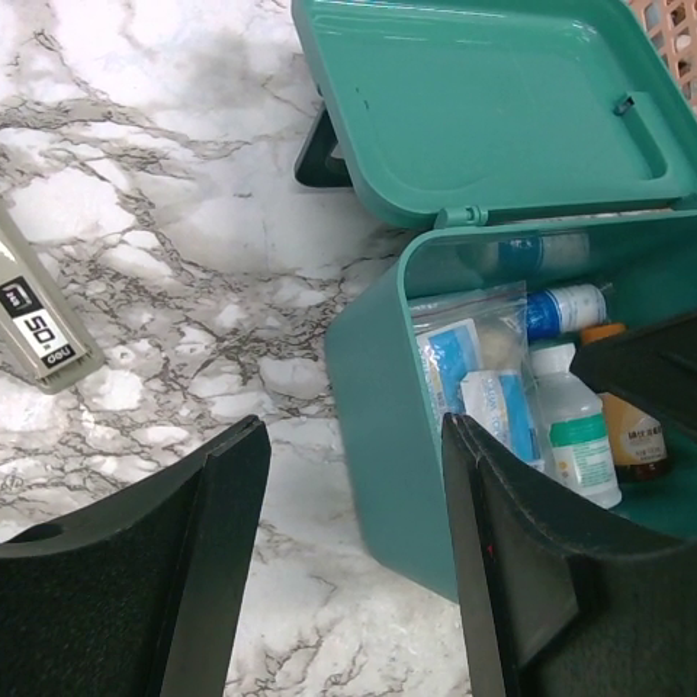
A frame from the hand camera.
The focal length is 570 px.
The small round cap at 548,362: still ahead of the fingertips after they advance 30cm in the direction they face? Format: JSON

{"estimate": false}

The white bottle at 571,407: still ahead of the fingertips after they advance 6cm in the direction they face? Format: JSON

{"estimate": true}

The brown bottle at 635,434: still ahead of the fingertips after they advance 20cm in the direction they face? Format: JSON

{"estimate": false}

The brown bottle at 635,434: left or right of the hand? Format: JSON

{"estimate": "right"}

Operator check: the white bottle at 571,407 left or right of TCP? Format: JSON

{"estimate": "right"}

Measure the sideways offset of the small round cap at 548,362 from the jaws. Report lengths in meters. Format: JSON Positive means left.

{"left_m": -0.109}

